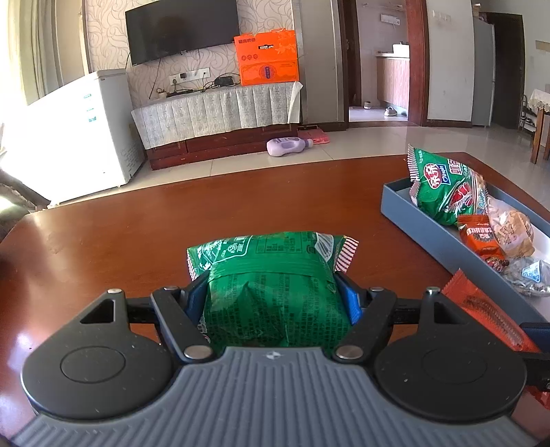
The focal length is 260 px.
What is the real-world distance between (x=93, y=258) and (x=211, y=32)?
84.05 inches

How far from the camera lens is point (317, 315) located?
0.325ft

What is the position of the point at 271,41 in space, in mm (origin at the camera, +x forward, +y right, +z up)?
(1476, -13, 1186)

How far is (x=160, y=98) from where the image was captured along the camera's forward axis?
195.7 cm

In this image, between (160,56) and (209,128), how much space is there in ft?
2.885

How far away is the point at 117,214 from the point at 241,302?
398 mm

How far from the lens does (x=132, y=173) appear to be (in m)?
1.831

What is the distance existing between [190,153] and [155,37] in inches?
44.43

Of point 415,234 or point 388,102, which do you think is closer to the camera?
point 415,234

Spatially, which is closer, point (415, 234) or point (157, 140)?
point (415, 234)

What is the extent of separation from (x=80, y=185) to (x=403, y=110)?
12.210 feet

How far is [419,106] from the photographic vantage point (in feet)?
7.800

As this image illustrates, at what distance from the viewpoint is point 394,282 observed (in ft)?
0.734

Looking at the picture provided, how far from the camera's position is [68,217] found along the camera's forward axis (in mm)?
420

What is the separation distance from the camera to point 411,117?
101.64 inches

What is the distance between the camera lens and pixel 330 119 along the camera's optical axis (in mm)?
2292

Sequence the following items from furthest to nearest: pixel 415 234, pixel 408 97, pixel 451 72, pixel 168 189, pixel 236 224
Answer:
1. pixel 408 97
2. pixel 451 72
3. pixel 168 189
4. pixel 236 224
5. pixel 415 234

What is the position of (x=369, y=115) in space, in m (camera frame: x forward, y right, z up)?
(2.944, 1.221, 1.257)

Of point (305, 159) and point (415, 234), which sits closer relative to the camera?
point (415, 234)

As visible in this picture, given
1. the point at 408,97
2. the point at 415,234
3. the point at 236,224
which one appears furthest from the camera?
the point at 408,97

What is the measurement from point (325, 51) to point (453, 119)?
184.7cm

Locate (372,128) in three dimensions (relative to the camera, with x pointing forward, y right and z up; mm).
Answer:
(2395, 1010, 881)

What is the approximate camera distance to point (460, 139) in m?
2.083
